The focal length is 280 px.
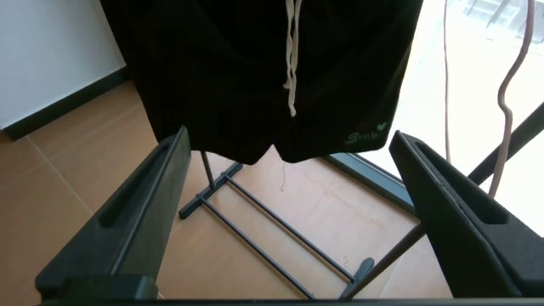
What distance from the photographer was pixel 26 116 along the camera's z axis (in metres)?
1.547

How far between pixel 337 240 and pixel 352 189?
11.23 inches

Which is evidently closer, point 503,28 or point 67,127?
point 503,28

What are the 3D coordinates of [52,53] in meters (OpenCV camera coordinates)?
(-1.240, -0.565, 1.538)

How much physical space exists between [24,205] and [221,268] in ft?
3.240

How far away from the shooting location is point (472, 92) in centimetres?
105.4

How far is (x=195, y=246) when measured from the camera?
1192 mm

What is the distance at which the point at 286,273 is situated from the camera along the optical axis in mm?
1118

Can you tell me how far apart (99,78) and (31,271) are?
4.013ft

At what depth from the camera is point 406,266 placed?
3.756 ft

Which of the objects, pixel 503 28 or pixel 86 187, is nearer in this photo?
pixel 503 28

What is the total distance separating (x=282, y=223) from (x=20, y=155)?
1.435 m

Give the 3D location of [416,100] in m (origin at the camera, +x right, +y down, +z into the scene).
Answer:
(0.649, -0.233, 1.221)

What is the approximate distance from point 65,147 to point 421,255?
186.3cm

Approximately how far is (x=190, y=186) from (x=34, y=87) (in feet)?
3.570

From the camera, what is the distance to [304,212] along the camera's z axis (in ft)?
4.229

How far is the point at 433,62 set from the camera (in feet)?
3.537

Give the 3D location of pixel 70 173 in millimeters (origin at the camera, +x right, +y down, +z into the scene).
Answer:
(-1027, 106, 1390)

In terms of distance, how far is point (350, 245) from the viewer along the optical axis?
1195mm

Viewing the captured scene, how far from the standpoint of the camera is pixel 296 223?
1253 millimetres

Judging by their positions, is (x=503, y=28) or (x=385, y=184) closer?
(x=503, y=28)
